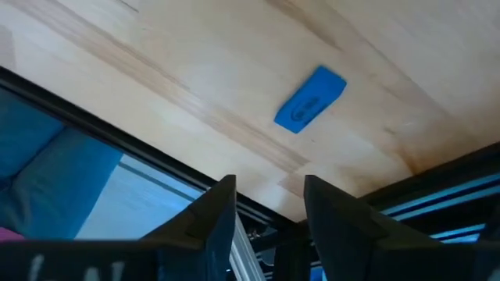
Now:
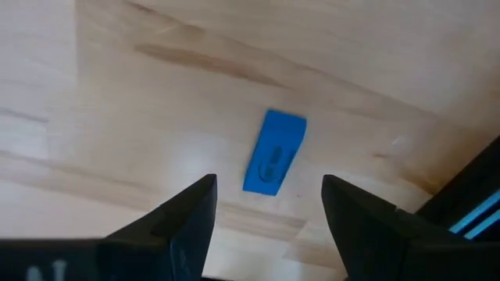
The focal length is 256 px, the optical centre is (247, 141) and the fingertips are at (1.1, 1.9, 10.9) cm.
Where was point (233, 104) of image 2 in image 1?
[295, 51]
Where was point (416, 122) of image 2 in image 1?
[429, 114]
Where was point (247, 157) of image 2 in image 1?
[286, 96]
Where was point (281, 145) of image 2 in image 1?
[318, 96]
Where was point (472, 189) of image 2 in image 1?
[445, 178]
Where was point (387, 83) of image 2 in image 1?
[423, 75]
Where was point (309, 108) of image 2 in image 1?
[353, 75]
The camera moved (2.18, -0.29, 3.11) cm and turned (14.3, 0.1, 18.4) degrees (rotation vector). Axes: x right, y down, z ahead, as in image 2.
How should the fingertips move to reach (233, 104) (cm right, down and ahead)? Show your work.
In image 1: (295, 51)
Lens distortion: small
Corrected for the turn = (295, 51) rotated by (-14.3, -0.1, -18.4) degrees = (273, 108)
Shift in x = 273 - 233 = 40 px
Pixels from centre = 273 - 247 = 26 px
Depth = (focal length · move right - pixels from centre · move ahead) / shift = (256 · 2.18 - 26 · 3.11) / 40 = (558.08 - 80.86) / 40 = 477.22 / 40 = 11.9 cm
Right of the camera = (x - centre x) · depth / focal length = (233 - 247) · 11.9 / 256 = -0.7 cm
Down from the camera = (y - centre y) · depth / focal length = (104 - 141) · 11.9 / 256 = -1.7 cm
Offset = (right, down, depth) - fingertips = (-0.7, -1.7, 11.9) - (1.1, 1.9, 10.9) = (-1.8, -3.6, 1.0) cm
Between the fingers? no
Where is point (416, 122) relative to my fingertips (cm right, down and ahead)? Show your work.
In image 1: (429, 114)
Lens distortion: small
Corrected for the turn = (429, 114) rotated by (-14.3, -0.1, -18.4) degrees = (417, 122)
Shift in x = 417 - 416 = 1 px, too small to triangulate
Estimated depth ≈ 12.5 cm
Right of the camera ≈ 8.4 cm
Down from the camera ≈ -0.9 cm
Offset = (right, down, depth) - fingertips = (8.4, -0.9, 12.5) - (1.1, 1.9, 10.9) = (7.3, -2.8, 1.6) cm
Between the fingers? no
